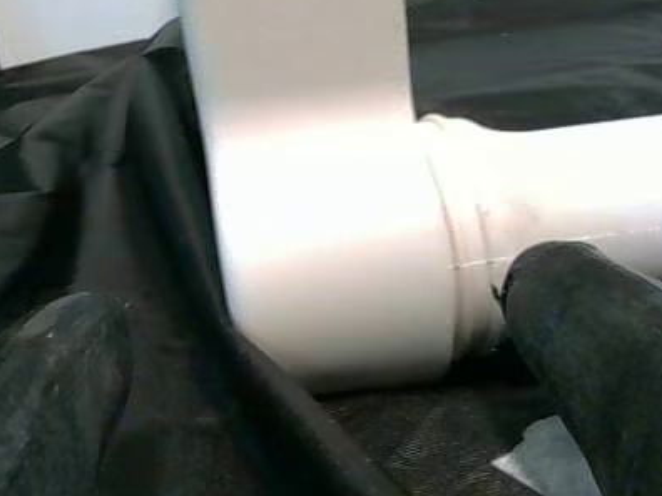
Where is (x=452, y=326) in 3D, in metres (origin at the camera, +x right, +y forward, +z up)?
(0.019, 0.110, -0.013)

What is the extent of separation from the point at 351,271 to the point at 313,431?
2.5 cm

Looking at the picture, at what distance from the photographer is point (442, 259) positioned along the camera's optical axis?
4.19 inches

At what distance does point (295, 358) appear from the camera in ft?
0.355

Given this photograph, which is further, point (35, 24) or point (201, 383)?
point (35, 24)

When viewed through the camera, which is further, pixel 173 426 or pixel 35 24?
pixel 35 24

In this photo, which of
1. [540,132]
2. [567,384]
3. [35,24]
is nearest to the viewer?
[567,384]

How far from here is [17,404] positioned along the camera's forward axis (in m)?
0.064

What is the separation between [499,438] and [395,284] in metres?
0.029

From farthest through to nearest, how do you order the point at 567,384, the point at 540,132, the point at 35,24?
1. the point at 35,24
2. the point at 540,132
3. the point at 567,384

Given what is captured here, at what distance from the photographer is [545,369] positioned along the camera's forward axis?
0.311ft

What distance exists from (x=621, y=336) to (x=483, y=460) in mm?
37

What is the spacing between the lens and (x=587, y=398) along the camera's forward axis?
8.4 cm

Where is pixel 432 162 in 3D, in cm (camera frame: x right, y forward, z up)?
(1.6, 11.1, 1.4)

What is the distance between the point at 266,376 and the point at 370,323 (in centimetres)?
1.8

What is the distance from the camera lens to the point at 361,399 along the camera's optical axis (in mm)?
119

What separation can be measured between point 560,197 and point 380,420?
0.047 meters

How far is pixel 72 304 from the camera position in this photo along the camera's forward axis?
0.094 m

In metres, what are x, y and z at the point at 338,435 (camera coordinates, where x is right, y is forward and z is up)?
(0.001, 0.100, -0.027)

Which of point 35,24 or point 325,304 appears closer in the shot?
point 325,304

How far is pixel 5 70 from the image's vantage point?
57.0 centimetres

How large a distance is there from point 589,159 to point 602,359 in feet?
0.159

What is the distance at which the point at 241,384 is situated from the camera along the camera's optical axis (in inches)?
4.36
